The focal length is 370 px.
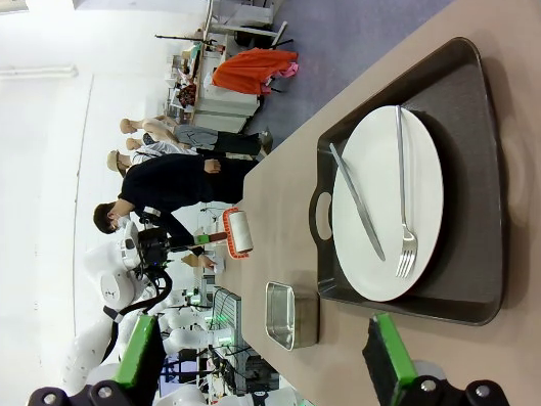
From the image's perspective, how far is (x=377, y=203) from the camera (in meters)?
0.50

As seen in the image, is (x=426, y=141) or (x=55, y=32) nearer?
(x=426, y=141)

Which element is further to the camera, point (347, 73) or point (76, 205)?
point (76, 205)

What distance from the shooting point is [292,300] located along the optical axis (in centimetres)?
66.9

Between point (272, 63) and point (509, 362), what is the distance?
3.25 metres

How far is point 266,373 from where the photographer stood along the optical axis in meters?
2.30

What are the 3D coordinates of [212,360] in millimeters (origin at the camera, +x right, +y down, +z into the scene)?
(-466, 1243, 2733)

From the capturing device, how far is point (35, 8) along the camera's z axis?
3265 mm

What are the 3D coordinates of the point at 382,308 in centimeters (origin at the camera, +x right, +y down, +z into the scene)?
(15.1, 14.0, 46.7)

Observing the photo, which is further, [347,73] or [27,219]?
[27,219]

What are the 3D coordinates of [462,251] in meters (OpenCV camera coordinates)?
(0.204, 0.049, 0.356)

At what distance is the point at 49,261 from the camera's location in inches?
156.14

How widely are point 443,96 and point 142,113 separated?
458.8 centimetres

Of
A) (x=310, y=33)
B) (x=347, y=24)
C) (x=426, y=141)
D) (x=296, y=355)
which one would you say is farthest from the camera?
(x=310, y=33)

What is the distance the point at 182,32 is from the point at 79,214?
251.5 cm

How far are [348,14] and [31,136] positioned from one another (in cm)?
394.3

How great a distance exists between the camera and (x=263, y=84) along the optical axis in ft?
11.13

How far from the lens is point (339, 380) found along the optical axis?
58.2 centimetres

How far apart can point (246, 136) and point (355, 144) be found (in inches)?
139.69

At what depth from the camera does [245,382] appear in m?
2.13

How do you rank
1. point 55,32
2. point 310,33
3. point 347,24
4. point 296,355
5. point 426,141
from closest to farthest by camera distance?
point 426,141
point 296,355
point 347,24
point 310,33
point 55,32

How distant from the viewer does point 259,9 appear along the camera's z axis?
3900mm

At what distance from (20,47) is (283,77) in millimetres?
3379
